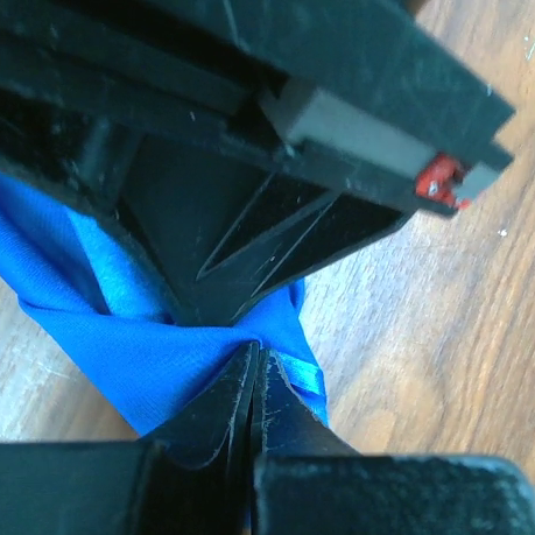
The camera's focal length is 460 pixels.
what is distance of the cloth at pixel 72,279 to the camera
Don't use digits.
Fourteen centimetres
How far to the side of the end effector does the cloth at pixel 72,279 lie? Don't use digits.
Six centimetres left
